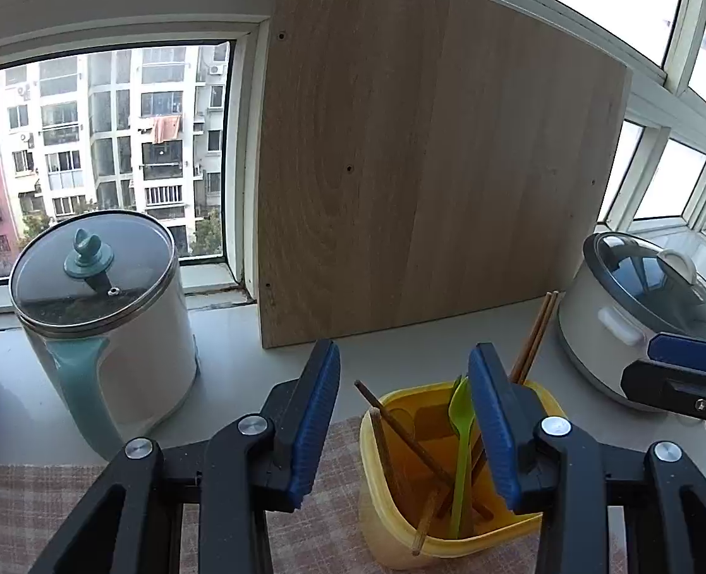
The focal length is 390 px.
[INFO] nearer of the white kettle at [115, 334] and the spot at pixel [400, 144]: The white kettle at [115, 334].
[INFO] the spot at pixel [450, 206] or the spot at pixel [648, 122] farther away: The spot at pixel [648, 122].
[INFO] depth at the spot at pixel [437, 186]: 0.42 m.
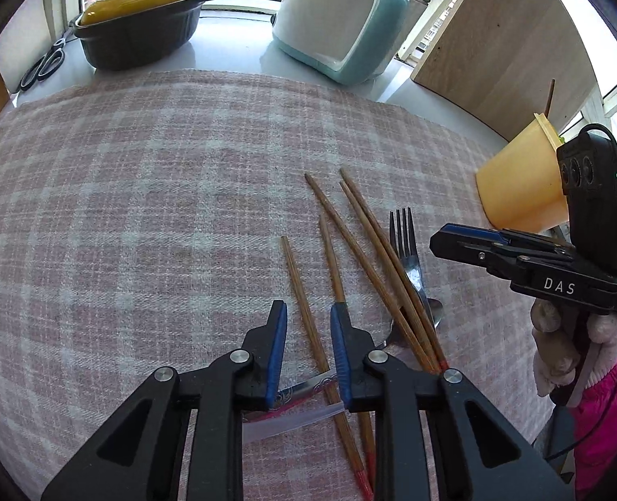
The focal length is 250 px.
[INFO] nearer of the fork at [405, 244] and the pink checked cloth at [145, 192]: The pink checked cloth.
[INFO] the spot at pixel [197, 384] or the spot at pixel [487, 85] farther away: The spot at pixel [487, 85].
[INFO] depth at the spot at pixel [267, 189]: 0.17 m.
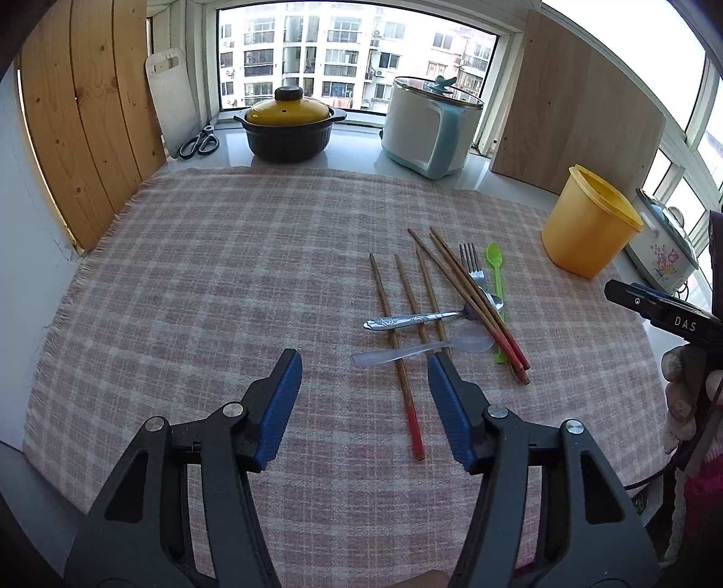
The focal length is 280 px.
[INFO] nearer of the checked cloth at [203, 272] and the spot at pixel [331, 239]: The checked cloth at [203, 272].
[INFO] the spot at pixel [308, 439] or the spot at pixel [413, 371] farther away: The spot at pixel [413, 371].
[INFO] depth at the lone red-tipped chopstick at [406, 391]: 0.22 m.
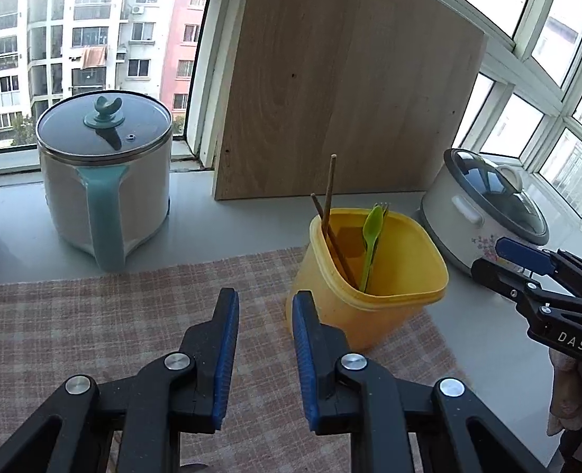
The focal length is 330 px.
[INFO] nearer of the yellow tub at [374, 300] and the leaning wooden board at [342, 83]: The yellow tub.
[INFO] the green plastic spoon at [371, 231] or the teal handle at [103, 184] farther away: The green plastic spoon.
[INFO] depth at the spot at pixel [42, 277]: 0.31 m.
